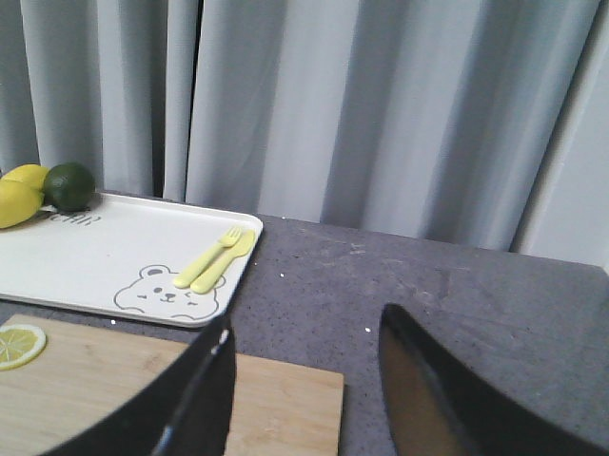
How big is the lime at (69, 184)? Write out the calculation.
Physical size: about 6.9 cm
Opposite edges: (58, 208), (79, 164)
Size in pixels = sqrt((79 - 58)^2 + (208 - 164)^2) = 49 px
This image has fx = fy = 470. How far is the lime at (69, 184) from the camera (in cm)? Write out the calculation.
Distance = focal length * physical size / size in pixels = 470 * 6.9 / 49 = 66.2 cm
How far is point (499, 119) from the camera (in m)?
0.689
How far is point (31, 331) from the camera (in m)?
0.435
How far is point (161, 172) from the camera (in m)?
0.779
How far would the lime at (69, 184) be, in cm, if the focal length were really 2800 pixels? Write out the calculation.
Distance = focal length * physical size / size in pixels = 2800 * 6.9 / 49 = 394.3 cm
